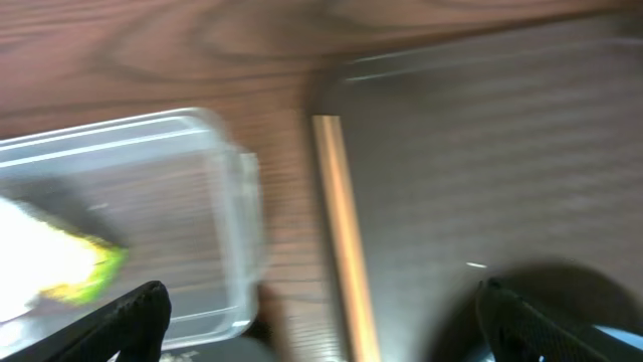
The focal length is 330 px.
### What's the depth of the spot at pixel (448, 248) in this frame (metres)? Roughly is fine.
0.27 metres

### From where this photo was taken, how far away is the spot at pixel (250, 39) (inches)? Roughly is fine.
11 inches

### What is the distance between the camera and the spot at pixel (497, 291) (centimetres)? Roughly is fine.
8 centimetres

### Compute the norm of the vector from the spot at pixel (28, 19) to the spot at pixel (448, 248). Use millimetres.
421 millimetres

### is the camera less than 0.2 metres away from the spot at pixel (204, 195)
no

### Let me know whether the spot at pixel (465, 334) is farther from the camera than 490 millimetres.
no

